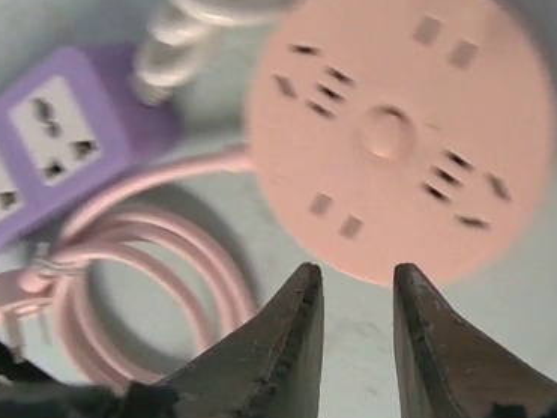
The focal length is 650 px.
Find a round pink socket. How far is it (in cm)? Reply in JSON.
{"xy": [403, 113], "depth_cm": 19.7}
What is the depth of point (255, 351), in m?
0.094
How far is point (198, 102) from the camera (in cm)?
25.6
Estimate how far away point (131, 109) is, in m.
0.242
